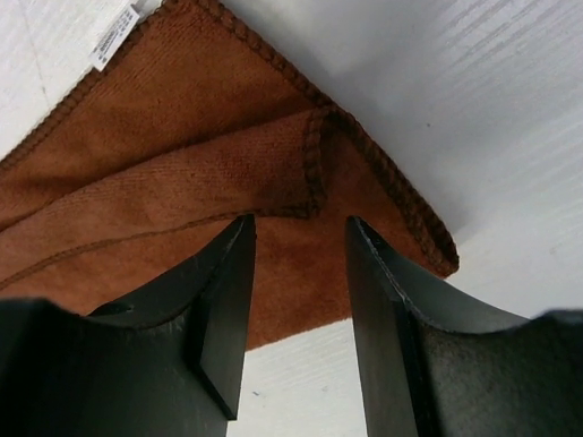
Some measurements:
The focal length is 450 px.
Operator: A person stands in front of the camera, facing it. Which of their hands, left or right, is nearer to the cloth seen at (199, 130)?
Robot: right
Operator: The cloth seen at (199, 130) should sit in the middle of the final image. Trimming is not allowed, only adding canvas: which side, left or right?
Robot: left
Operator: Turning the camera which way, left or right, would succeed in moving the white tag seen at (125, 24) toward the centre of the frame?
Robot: left
